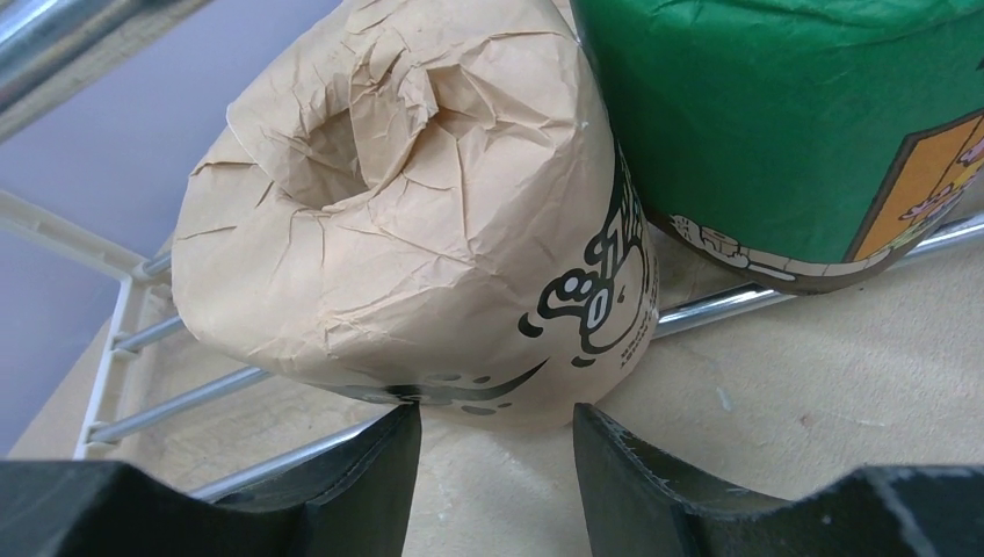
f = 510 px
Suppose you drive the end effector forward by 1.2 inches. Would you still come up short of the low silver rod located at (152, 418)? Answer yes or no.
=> yes
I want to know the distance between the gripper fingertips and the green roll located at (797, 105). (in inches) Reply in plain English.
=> The distance separating the green roll located at (797, 105) from the fingertips is 4.1 inches.
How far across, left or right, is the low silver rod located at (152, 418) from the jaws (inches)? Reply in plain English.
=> Relative to the jaws, the side-to-side position of the low silver rod located at (152, 418) is 7.5 inches left.
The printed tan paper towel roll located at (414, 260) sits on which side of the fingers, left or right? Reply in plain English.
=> Compared with the jaws, the printed tan paper towel roll located at (414, 260) is off to the left.
